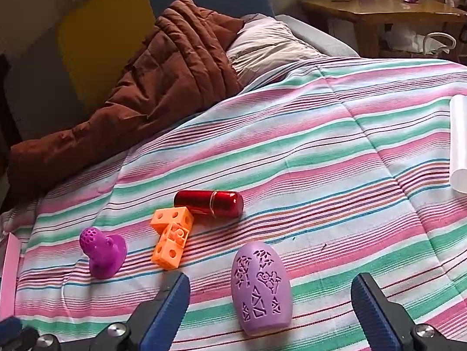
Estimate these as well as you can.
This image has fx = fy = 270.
Operator: Give me the width of the lilac egg, please. (in m)
Robot: 0.042 metres
Operator: Work out how far the lilac egg at (261, 286) is from the bedsheet at (336, 150). (in m)
Robot: 0.178 metres
Operator: Which one is less deep in the scene, the bedsheet or the lilac egg?
Robot: The lilac egg
